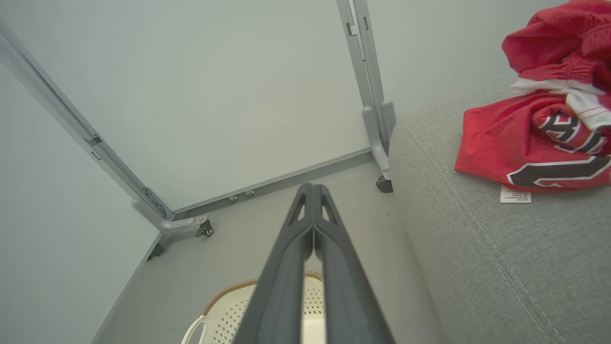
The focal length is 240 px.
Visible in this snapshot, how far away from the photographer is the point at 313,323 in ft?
1.65

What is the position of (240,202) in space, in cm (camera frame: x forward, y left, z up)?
(106.5, 29.3, -14.4)

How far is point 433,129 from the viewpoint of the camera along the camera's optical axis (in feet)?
1.24

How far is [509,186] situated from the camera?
0.763ft

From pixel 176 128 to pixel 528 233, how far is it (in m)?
0.95

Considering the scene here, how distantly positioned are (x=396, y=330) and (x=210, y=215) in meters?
0.88

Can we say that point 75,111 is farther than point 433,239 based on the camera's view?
Yes

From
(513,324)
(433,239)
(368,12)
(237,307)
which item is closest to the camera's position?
(513,324)

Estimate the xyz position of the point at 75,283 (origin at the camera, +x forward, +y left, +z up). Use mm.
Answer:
(617, 641, -315)

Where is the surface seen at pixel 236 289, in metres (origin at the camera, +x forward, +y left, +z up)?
(0.513, 0.152, -0.265)

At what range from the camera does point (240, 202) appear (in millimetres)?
1068

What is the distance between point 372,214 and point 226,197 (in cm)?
66.8

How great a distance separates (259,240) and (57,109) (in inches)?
31.36

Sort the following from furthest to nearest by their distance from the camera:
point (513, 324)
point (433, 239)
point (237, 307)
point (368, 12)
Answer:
point (368, 12) → point (237, 307) → point (433, 239) → point (513, 324)

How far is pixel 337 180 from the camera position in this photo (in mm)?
924

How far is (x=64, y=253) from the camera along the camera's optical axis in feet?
2.01

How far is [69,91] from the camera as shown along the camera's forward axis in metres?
0.76

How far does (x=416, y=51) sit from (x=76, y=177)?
112.8 cm

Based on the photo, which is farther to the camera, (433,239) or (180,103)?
(180,103)

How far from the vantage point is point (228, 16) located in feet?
2.17

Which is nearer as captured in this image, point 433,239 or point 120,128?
point 433,239

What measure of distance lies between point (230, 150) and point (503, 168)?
83.1 cm

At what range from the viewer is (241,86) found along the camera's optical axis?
770 mm
